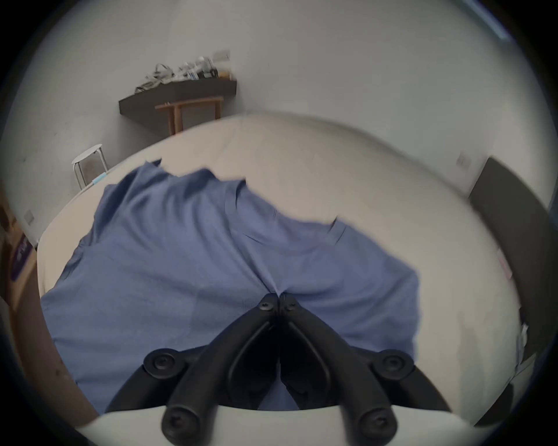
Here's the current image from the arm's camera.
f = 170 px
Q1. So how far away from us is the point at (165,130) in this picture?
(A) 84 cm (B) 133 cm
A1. (B) 133 cm

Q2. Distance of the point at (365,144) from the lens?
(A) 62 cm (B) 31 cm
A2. (A) 62 cm

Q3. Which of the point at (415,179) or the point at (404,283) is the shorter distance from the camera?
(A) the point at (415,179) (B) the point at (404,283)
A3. (B) the point at (404,283)

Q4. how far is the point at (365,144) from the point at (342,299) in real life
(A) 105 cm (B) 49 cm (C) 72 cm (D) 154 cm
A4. (C) 72 cm

